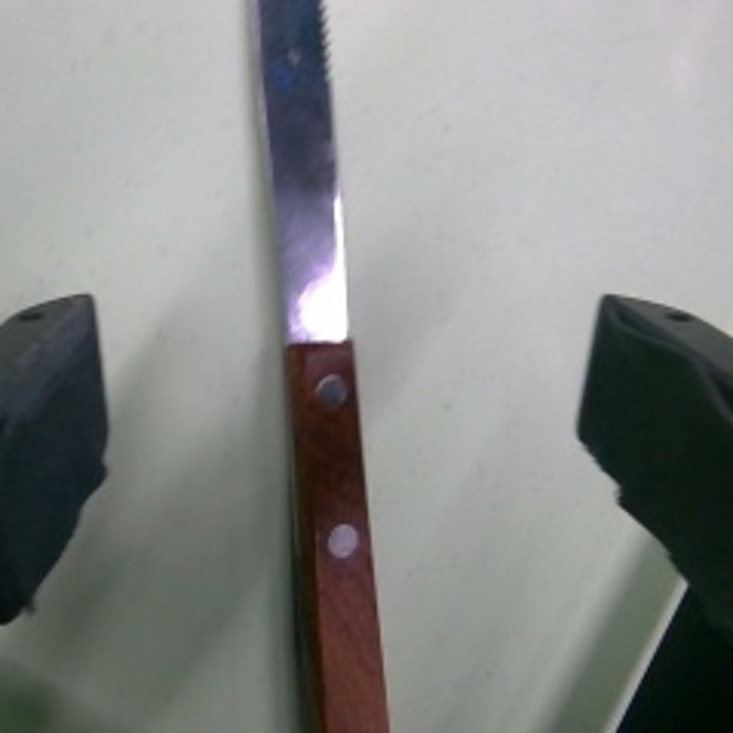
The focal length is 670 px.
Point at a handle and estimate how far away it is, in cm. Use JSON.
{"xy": [332, 510], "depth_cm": 12.4}
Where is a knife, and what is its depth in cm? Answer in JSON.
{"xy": [338, 648], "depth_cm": 12.1}
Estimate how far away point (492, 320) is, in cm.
14.8
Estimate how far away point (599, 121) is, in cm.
16.2
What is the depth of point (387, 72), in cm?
14.2
